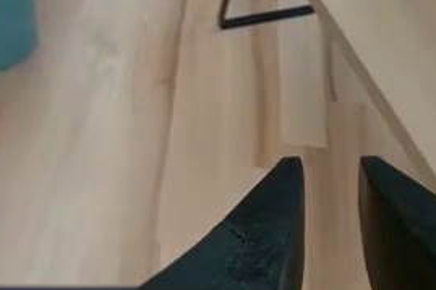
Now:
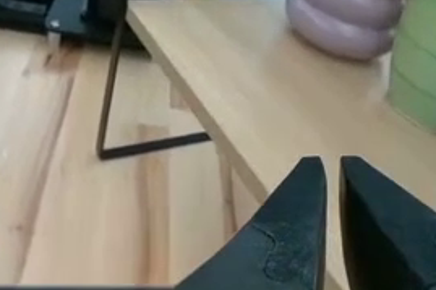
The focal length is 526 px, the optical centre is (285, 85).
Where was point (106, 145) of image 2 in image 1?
[226, 15]
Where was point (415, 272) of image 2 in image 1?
on the gripper
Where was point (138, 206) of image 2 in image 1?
[255, 70]
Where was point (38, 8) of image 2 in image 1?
out of view
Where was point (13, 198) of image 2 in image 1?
[157, 57]
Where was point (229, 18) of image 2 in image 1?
out of view
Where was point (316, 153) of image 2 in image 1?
[420, 55]
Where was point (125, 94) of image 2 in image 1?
out of view
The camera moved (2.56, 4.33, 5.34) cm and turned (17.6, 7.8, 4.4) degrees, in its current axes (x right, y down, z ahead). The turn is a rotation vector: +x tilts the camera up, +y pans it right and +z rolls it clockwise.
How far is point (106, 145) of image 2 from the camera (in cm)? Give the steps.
Match in image 1: (226, 15)
Lens distortion: small
Corrected for the turn = (226, 15) rotated by (-17.6, -7.8, -4.4) degrees = (152, 186)
Parallax in x = 152 - 106 = 46 px
Pixels from centre = 152 - 285 = -133 px
Depth = (focal length · move right - pixels from centre · move ahead) / parallax = (526 · 2.56 - (-133) · 5.34) / 46 = (1346.56 - (-710.22)) / 46 = 2056.78 / 46 = 44.7 cm
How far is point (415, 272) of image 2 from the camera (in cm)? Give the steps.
Match in image 1: it moves with the camera, so can't triangulate
Depth by eye ≈ 6.1 cm
